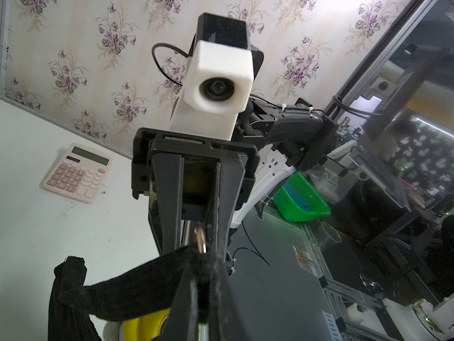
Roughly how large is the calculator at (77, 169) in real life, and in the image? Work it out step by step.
Physical size ≈ 15.0 cm
Edge pixels: (68, 197), (86, 146)
Apparent size = √((86 - 68)² + (197 - 146)²) = 54 px
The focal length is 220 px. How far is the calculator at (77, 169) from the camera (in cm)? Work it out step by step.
Distance from the camera = focal length · physical size / apparent size = 220 · 15.0 / 54 = 61.1 cm
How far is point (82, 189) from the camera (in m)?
0.552
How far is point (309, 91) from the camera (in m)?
0.726
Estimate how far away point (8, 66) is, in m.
0.713
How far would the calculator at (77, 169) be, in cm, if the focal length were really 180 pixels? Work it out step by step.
Distance from the camera = focal length · physical size / apparent size = 180 · 15.0 / 54 = 50.0 cm
